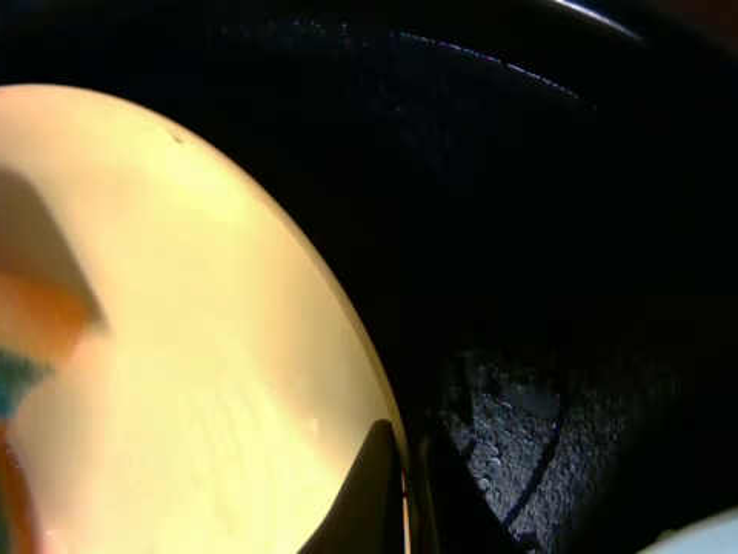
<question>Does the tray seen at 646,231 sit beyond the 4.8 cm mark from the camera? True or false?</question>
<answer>true</answer>
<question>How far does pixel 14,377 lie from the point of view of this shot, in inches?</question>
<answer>approx. 5.8 in</answer>
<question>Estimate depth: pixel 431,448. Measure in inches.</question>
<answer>approx. 3.0 in</answer>
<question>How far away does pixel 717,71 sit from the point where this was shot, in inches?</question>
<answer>approx. 3.6 in</answer>
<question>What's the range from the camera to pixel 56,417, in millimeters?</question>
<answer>approx. 145 mm</answer>
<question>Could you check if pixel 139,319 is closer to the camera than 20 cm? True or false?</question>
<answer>true</answer>
